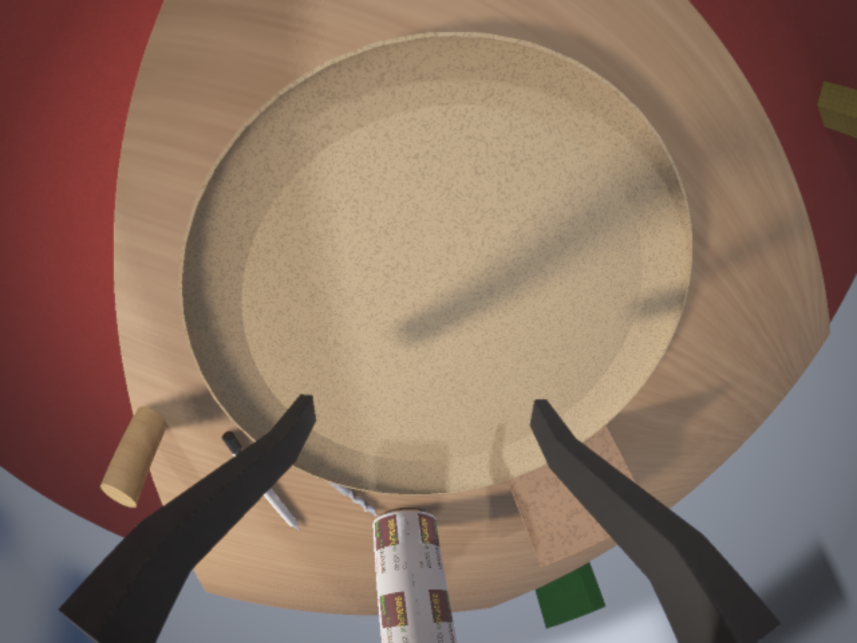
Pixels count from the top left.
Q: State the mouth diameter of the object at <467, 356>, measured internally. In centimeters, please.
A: 24 centimeters
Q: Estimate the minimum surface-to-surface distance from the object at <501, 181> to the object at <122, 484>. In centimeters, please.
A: 7 centimeters
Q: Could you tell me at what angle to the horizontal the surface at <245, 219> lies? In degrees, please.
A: 20°
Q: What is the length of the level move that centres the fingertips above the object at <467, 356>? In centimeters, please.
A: 2 centimeters
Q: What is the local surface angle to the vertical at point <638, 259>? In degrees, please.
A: 87°
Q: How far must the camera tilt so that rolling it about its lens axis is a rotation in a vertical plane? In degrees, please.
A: 55°
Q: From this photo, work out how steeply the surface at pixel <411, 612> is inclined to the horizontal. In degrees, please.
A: 90°
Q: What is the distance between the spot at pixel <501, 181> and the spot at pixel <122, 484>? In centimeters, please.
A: 23 centimeters
